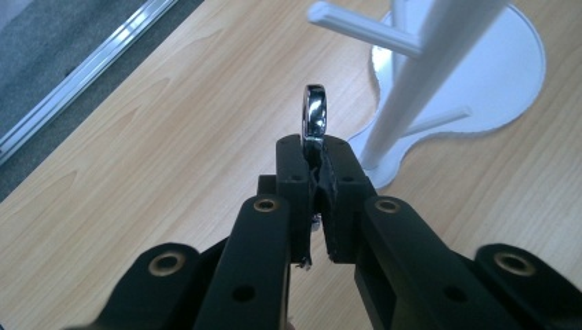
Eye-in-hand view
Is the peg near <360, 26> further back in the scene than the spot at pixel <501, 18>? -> no
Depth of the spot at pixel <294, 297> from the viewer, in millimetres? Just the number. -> 275
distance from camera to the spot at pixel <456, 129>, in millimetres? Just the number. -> 287
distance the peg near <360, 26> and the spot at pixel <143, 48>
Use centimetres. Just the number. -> 121.9
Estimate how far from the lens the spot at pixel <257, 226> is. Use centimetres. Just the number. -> 7.0
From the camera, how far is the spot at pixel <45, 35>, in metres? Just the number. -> 1.135
